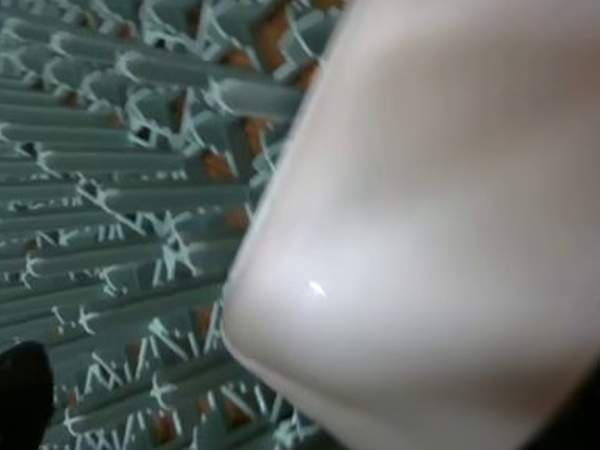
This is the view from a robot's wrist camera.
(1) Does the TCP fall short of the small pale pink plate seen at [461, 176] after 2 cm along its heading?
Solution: No.
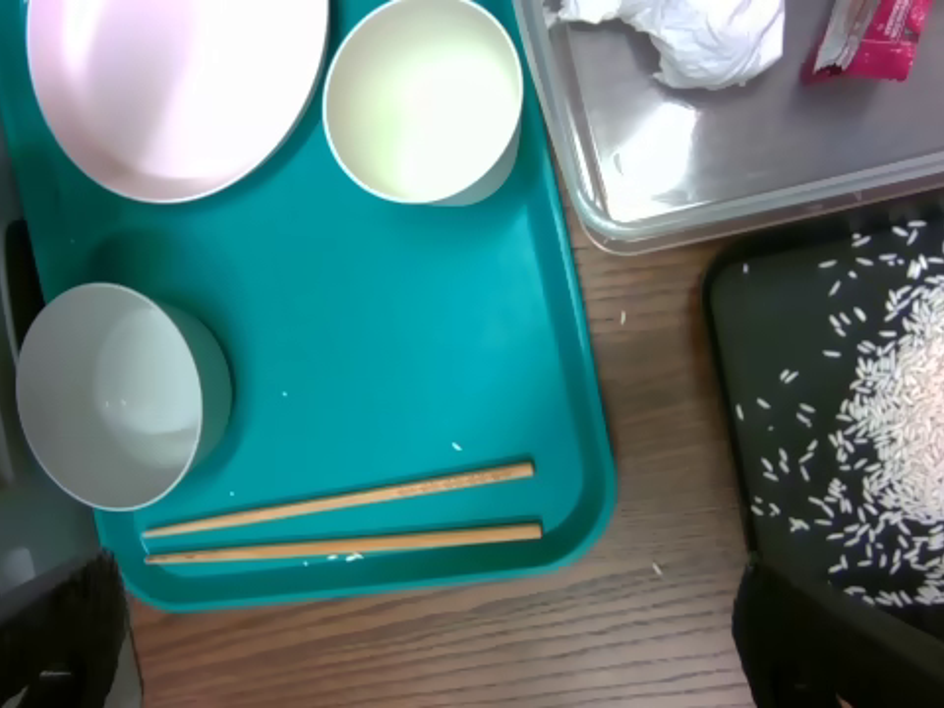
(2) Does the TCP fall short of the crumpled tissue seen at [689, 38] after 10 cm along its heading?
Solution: Yes.
